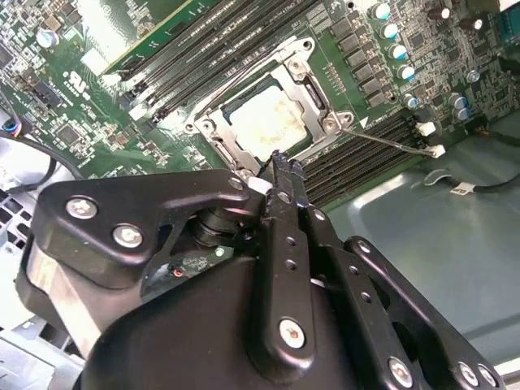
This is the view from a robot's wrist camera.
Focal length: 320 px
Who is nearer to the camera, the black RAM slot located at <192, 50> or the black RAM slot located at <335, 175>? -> The black RAM slot located at <192, 50>
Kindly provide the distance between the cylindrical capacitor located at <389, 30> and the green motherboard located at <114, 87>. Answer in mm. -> 174 mm
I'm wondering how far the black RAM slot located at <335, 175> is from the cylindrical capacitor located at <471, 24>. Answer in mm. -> 122 mm
